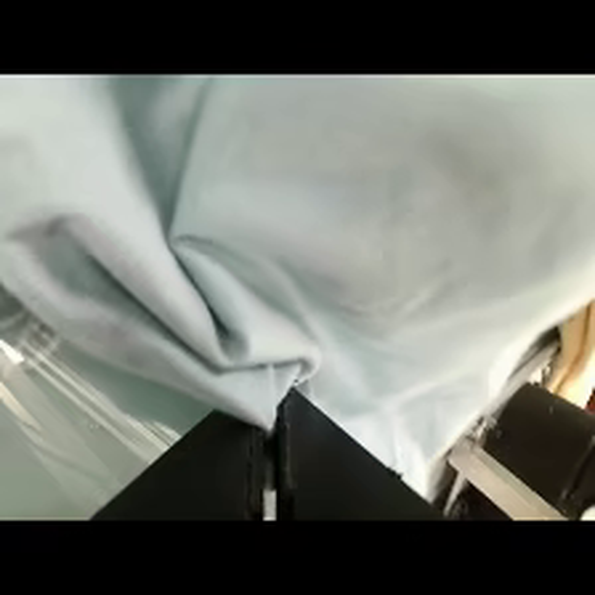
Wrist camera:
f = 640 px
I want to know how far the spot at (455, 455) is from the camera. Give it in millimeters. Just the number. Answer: 468
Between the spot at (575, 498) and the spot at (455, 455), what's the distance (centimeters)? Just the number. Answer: 8.5
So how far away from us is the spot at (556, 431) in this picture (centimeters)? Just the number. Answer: 47.3
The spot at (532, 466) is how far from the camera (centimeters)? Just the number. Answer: 46.6
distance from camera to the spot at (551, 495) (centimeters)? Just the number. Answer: 45.1
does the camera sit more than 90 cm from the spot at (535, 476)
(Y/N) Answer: N
